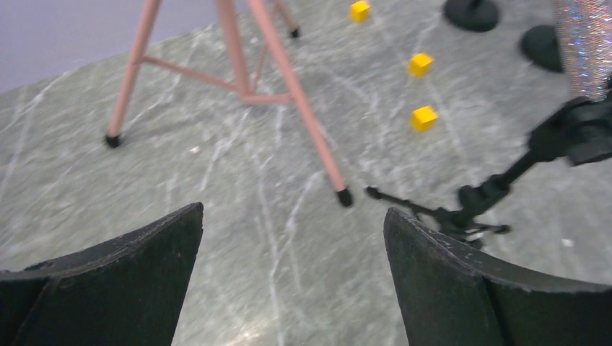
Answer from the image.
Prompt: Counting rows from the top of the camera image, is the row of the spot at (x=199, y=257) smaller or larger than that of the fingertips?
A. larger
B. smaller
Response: A

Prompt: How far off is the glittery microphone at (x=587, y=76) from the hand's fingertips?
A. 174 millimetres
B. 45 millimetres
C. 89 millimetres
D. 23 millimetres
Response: A

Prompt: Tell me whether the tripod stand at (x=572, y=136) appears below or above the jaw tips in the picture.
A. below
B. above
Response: B

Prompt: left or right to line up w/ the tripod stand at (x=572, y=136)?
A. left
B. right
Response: B

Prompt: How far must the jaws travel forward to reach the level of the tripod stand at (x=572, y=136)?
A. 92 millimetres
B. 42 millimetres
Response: B

